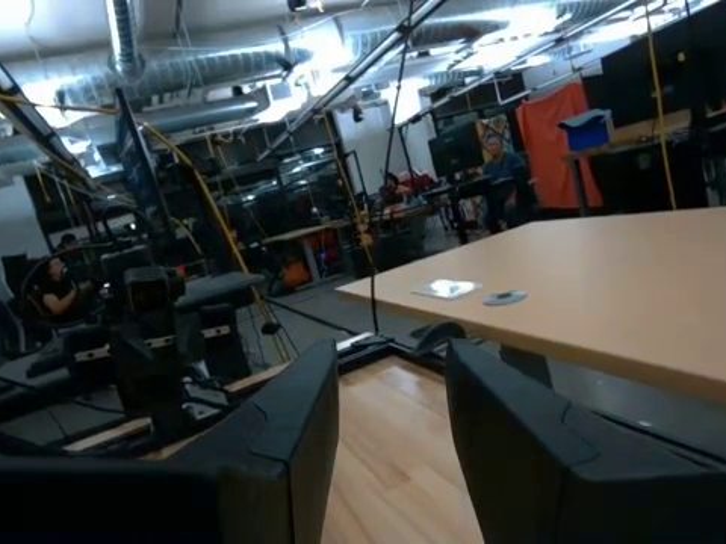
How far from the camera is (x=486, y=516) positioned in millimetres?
87

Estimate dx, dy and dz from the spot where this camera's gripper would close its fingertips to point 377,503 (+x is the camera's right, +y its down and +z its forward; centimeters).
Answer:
(0.7, 19.0, 33.2)

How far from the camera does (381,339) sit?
879mm

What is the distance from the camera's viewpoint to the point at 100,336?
530 millimetres

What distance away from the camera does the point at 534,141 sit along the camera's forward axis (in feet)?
14.03

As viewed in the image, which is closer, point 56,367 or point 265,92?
point 56,367

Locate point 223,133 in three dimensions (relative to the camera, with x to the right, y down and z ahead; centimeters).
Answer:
(-162.2, -160.0, 562.3)

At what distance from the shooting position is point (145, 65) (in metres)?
4.31

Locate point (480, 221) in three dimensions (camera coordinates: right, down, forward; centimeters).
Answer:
(116.2, -50.5, 496.5)

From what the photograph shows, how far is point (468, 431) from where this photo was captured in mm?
94

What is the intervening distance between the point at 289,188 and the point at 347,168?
717mm

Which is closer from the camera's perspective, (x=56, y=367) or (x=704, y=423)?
(x=704, y=423)

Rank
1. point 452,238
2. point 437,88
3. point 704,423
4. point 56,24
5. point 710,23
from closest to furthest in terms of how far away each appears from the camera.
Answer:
point 704,423 < point 710,23 < point 56,24 < point 452,238 < point 437,88

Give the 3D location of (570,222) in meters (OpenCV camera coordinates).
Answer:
(0.600, -0.142, 1.447)

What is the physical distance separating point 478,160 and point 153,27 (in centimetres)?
308.3

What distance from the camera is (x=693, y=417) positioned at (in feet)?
1.43

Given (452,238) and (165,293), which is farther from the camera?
(452,238)

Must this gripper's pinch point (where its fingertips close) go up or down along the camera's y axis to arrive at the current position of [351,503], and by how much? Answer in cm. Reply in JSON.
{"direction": "down", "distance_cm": 19.6}

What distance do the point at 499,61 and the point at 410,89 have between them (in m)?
1.11

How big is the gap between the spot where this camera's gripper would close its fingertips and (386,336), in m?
0.79

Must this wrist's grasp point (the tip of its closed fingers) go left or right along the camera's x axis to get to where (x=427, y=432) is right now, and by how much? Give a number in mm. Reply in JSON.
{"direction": "right", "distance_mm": 65}

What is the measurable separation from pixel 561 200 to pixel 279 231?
9.891 ft

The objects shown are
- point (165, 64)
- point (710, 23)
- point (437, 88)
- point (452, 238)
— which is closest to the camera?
point (710, 23)

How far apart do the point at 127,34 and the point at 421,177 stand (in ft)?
10.07

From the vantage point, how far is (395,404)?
0.64 metres

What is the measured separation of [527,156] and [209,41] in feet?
10.20

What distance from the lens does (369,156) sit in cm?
589.8
